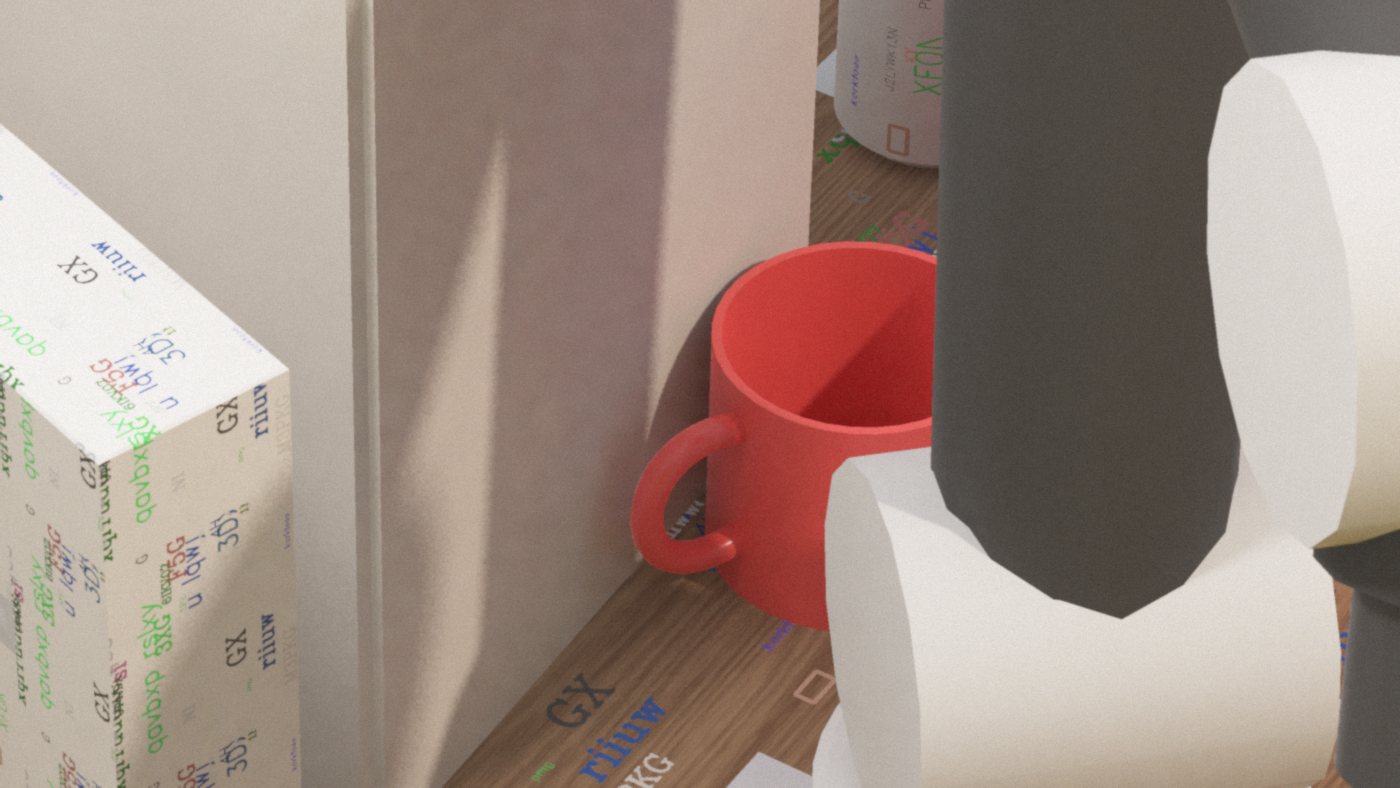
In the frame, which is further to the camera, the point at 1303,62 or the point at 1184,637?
the point at 1184,637

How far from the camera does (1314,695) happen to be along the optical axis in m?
1.565

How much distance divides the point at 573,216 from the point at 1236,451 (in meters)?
0.202

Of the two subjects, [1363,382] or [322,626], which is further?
[322,626]

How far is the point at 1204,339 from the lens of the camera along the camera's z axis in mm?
1509

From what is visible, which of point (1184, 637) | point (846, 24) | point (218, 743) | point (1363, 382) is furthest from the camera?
point (846, 24)

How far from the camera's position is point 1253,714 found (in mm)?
1563

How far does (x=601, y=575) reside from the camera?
1733 millimetres

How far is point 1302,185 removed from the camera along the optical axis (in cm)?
124.6

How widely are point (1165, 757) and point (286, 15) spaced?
12.48 inches

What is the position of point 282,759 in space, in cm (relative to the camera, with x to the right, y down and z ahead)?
(-10.6, 9.3, 146.9)

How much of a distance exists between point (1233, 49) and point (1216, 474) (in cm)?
13.5

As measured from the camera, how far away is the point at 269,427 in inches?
54.92

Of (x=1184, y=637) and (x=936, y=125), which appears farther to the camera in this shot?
(x=936, y=125)

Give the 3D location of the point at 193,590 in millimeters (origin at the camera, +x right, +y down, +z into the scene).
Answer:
(-124, 48, 1409)

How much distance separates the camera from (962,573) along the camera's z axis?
154.6 cm

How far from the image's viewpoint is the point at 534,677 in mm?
1715

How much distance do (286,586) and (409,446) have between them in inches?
5.95

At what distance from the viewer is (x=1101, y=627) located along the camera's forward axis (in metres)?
1.548

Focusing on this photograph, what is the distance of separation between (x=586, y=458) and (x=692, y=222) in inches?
3.01

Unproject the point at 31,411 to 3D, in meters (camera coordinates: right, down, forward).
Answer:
(-0.160, 0.004, 1.378)

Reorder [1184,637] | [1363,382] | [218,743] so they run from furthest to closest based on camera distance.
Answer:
[1184,637] > [218,743] > [1363,382]

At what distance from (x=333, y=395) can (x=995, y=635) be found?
0.619ft
